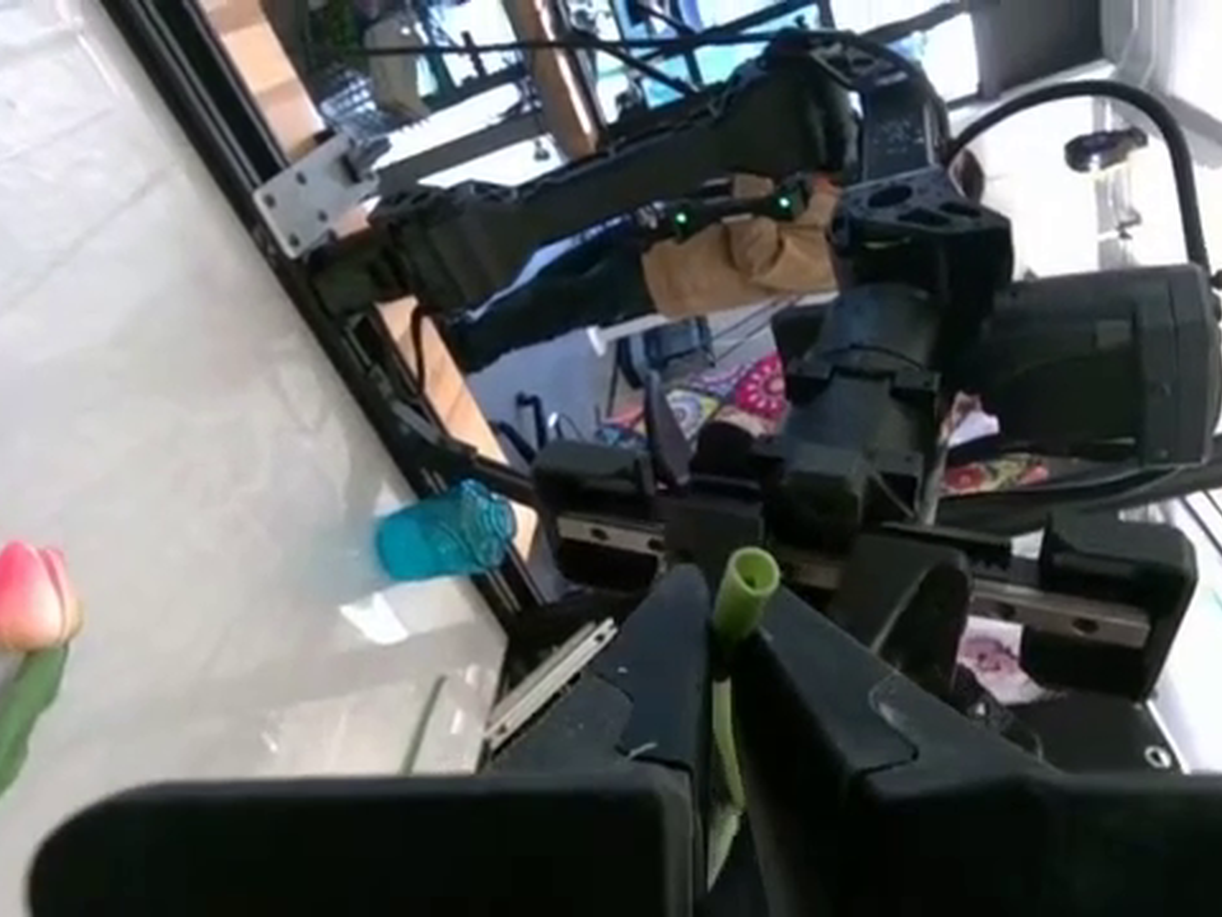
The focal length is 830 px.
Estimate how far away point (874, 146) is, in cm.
40.0
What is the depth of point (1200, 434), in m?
0.254
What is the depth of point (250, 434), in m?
0.527
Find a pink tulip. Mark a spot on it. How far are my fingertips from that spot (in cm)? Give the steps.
Where the fingertips would meet: at (718, 610), depth ~ 11.0 cm
Pink tulip: at (31, 607), depth ~ 32.9 cm
Forward = object depth - fingertip depth = 32.9 - 11.0 = 21.9 cm
Right of the fingertips ~ -25.7 cm
Down from the fingertips ~ 3.8 cm
Straight-line distance = sqrt(forward**2 + right**2 + down**2) = sqrt(21.9**2 + (-25.7)**2 + 3.8**2) = 34.0 cm
